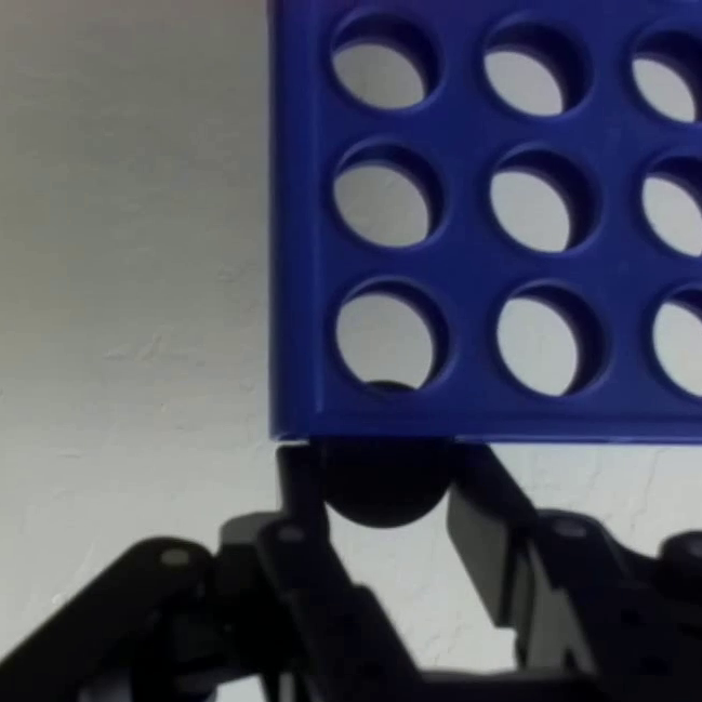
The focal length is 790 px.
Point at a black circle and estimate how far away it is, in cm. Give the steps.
Location: (386, 500)
Edges: (385, 439), (385, 528)
Span in the image = 528 - 439 = 89 px
Actual span ~ 1.9 cm
Distance = focal length * actual span / span in the image = 790 * 1.9 / 89 = 16.9 cm
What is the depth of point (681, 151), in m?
0.180
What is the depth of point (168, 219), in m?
0.266
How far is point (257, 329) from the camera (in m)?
0.271
